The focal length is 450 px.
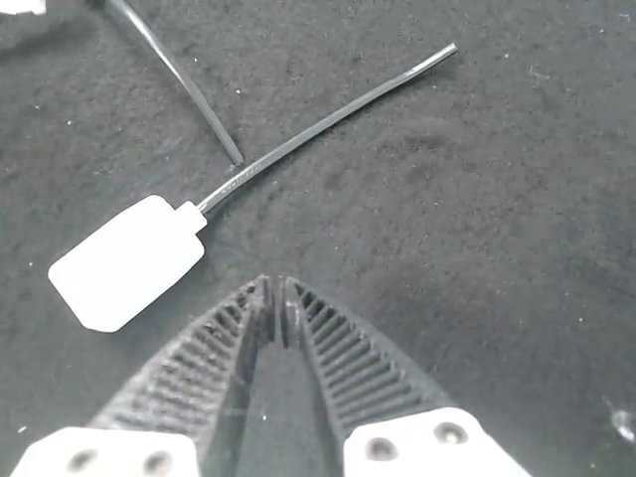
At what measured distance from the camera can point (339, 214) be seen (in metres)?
0.185

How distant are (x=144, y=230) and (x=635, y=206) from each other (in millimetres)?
196

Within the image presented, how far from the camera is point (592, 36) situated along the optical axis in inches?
8.08

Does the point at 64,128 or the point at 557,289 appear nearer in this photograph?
the point at 557,289

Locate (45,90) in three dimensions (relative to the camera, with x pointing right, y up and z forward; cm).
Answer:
(-12.0, 6.4, 20.4)

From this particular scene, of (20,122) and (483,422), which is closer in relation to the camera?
(483,422)

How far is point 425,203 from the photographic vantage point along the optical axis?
18.6 cm

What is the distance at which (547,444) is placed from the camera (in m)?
0.160

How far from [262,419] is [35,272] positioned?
10.8cm

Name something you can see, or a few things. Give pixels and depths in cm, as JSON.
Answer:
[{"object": "black cloth", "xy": [478, 200], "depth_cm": 18.6}]

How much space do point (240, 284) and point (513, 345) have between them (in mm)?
106

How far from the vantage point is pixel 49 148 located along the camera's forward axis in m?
0.196

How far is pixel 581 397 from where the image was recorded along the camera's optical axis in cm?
16.4

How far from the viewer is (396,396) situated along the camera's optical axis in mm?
88

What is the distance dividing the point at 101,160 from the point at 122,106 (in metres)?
0.026

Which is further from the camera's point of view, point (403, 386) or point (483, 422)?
point (483, 422)

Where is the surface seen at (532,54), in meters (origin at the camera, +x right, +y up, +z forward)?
(0.098, 0.080, 0.203)

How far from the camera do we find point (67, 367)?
0.563 feet
